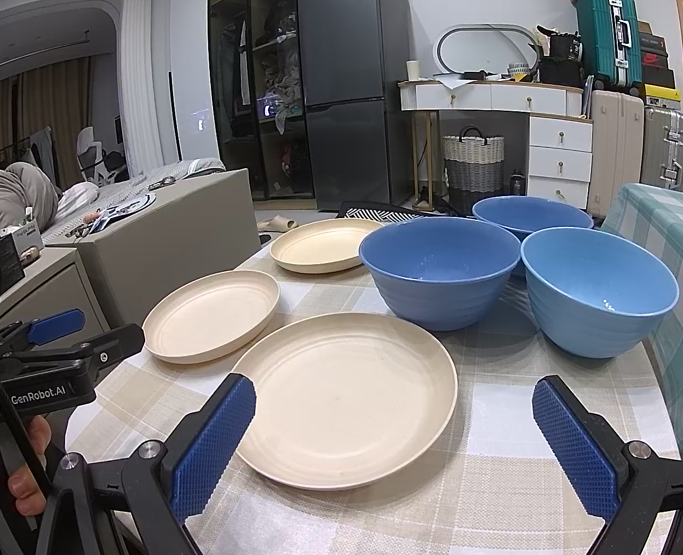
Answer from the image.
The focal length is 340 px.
1. How far back from the lens is the back bowl? Round it. Tell me briefly.
49cm.
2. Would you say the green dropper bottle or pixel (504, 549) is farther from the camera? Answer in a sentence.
There isn't a green dropper bottle in this view.
